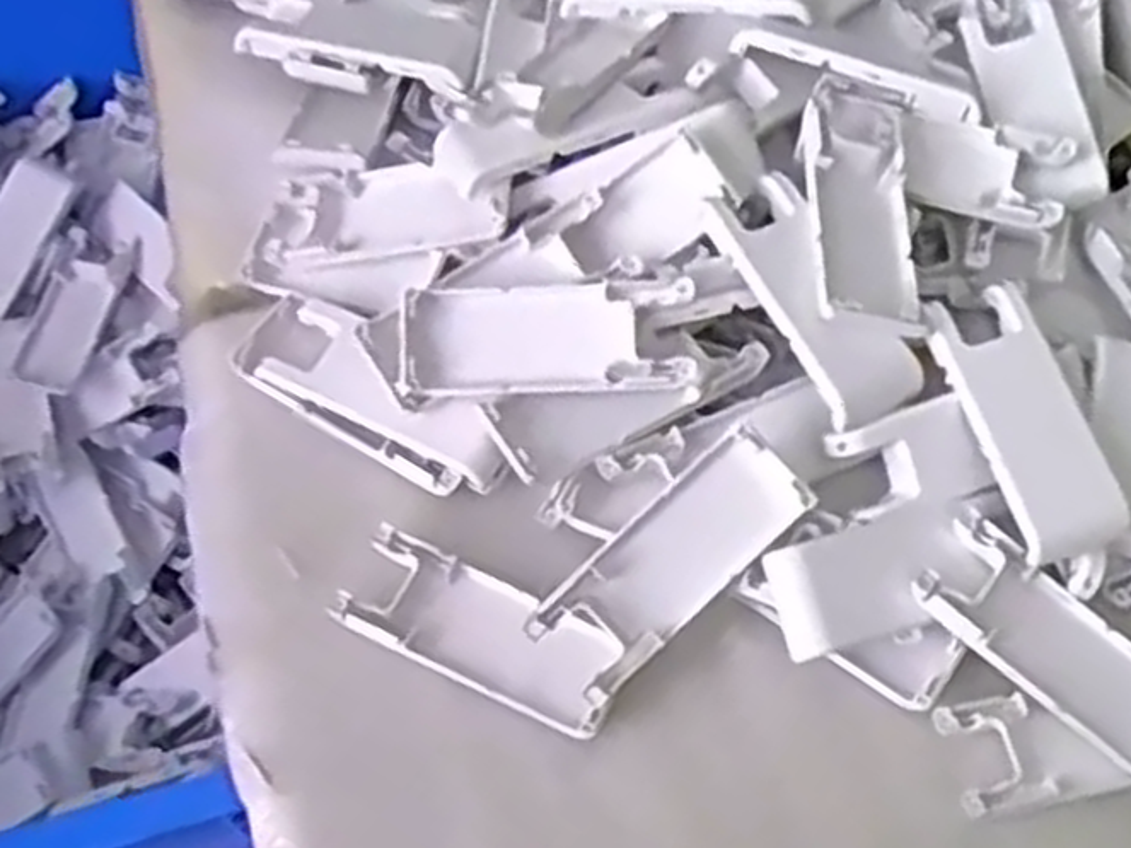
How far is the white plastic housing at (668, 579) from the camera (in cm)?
42.6
